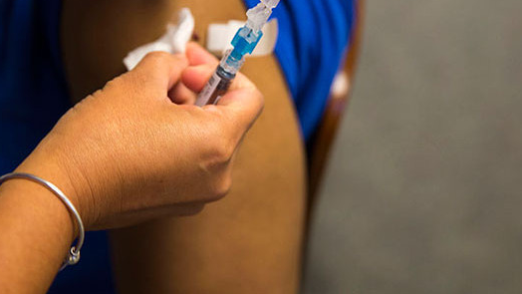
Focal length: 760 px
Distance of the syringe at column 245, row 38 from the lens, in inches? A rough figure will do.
18 in.

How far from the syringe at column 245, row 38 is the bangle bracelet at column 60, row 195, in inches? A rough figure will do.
6 in.

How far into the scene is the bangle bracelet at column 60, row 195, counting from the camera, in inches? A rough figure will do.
16 in.

